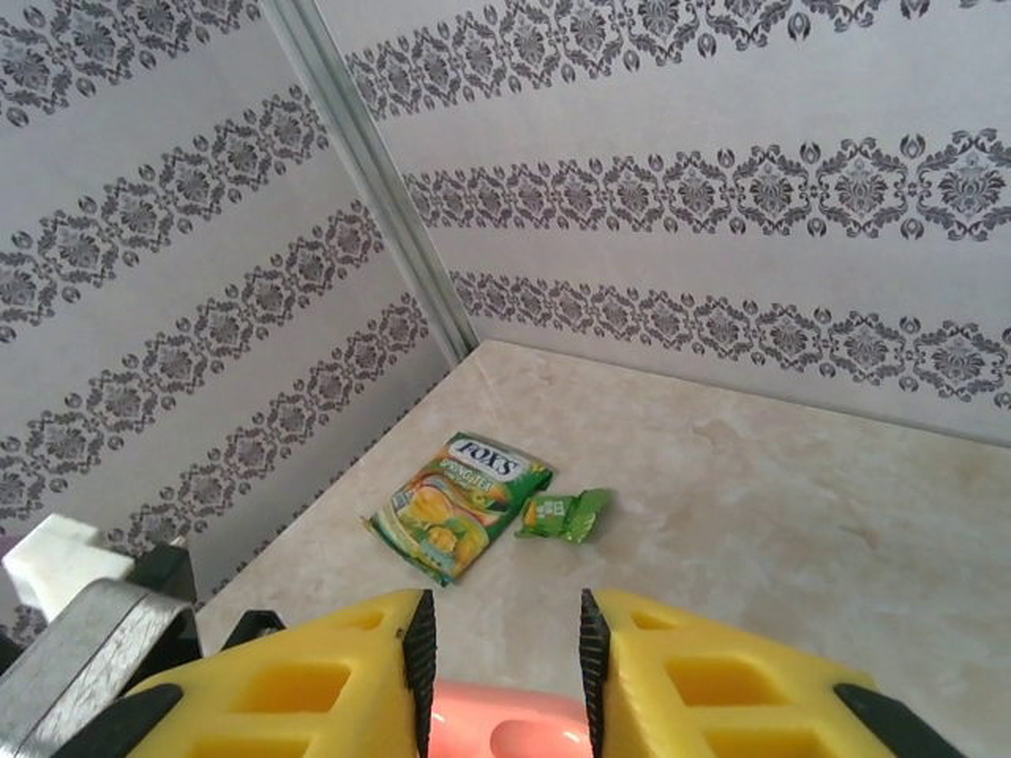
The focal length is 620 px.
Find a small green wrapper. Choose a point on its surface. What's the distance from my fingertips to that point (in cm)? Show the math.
Where the fingertips would meet: pixel (510, 620), depth ≈ 9.3 cm
Small green wrapper: pixel (563, 517), depth ≈ 53.0 cm
Forward = object depth - fingertip depth = 53.0 - 9.3 = 43.7 cm
Right of the fingertips ≈ 4.8 cm
Down from the fingertips ≈ 7.7 cm
Straight-line distance = √(forward² + right² + down²) = √(43.7² + 4.8² + 7.7²) = 44.6 cm
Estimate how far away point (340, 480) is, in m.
0.718
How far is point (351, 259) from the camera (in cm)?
74.5
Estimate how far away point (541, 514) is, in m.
0.543
